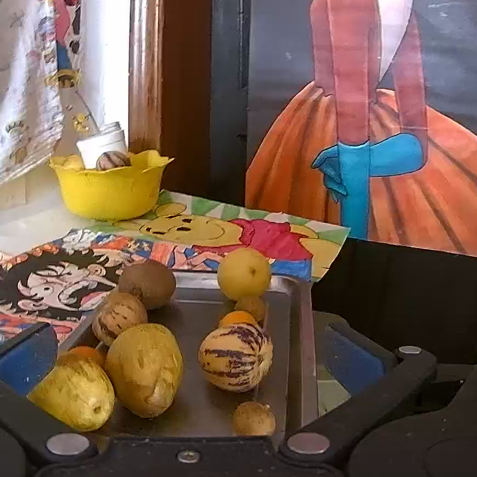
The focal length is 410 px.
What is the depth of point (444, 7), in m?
0.654
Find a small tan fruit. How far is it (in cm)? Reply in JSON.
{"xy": [253, 419], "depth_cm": 22.5}
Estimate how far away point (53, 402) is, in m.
0.220
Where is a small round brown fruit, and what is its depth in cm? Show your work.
Pixel: (149, 280)
Edge pixels: (126, 268), (171, 298)
Size in pixels = √((171 − 126)² + (298 − 268)²) = 54 px
Physical size ≈ 5.2 cm
Depth = focal length × physical size / size in pixels = 410 × 5.2 / 54 = 39.5 cm
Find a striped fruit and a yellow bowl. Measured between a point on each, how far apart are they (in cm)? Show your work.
Striped fruit: at (237, 352), depth ≈ 26.3 cm
Yellow bowl: at (118, 194), depth ≈ 64.2 cm
Gap across the image ≈ 19.6 cm
Depth gap = 64.2 − 26.3 = 37.9 cm
Total distance = √(gap across the image² + depth gap²) = √(19.6² + 37.9²) = 42.7 cm
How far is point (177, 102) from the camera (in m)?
0.836
